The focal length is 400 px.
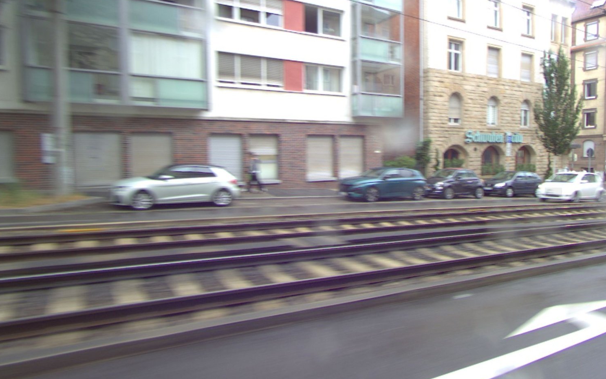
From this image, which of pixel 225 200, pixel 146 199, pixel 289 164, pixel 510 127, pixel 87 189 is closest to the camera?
pixel 146 199

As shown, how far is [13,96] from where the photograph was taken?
14717 mm

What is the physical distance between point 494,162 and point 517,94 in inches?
211

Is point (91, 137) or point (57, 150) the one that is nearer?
point (57, 150)

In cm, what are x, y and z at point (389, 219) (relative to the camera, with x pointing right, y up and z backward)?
(251, -82, -1148)

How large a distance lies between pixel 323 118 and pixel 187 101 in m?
7.15

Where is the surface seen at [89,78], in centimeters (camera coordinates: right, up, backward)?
(-793, 397, -1514)

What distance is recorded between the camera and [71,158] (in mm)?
15891

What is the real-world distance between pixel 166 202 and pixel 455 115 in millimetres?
20018

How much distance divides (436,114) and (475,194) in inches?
258

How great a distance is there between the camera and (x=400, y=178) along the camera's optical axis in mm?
17703

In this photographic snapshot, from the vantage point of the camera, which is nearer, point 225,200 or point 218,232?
point 218,232

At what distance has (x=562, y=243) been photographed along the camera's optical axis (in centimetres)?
877

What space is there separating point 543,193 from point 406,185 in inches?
325

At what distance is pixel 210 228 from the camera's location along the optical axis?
354 inches

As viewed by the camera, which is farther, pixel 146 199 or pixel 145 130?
pixel 145 130

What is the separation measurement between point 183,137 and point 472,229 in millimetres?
12698

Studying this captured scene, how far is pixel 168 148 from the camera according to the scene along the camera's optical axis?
691 inches

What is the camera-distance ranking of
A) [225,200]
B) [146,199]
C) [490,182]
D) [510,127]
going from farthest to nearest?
[510,127]
[490,182]
[225,200]
[146,199]

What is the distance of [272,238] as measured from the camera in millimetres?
8059

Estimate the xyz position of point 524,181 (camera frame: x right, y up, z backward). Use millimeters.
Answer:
(12481, 431, -22074)

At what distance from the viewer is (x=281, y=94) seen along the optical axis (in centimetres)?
1968

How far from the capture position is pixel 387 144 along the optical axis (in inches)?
1093
